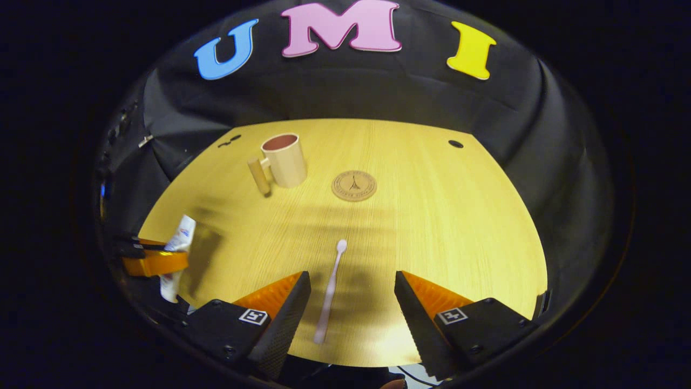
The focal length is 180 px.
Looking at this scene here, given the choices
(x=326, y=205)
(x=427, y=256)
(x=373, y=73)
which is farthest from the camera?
(x=373, y=73)

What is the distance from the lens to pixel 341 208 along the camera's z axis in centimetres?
31.1

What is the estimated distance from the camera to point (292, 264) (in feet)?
0.77

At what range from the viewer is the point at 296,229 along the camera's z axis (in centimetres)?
28.1

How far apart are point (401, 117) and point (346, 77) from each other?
26.4 centimetres

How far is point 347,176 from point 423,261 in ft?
0.80

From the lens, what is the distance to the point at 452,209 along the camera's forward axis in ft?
0.96

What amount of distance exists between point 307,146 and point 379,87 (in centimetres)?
33.5

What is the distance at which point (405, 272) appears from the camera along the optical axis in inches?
5.26

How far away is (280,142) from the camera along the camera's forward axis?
0.34 metres

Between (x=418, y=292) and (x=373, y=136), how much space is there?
49.8cm

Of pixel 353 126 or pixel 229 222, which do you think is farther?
pixel 353 126

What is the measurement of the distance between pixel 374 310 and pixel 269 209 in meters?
0.27

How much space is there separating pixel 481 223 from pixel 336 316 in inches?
12.44

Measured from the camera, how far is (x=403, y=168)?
1.267ft

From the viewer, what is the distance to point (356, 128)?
55.1 centimetres

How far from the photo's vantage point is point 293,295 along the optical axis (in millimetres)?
100

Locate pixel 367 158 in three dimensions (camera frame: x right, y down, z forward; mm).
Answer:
(53, -116, 419)

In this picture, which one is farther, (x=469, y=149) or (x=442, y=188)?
(x=469, y=149)

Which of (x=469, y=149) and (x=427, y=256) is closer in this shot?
(x=427, y=256)

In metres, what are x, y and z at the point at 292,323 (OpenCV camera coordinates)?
(-0.035, 0.090, 0.080)

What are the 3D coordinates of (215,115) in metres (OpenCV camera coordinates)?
(-0.592, -0.430, 0.520)

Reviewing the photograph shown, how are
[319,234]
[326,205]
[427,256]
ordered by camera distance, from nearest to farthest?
1. [427,256]
2. [319,234]
3. [326,205]
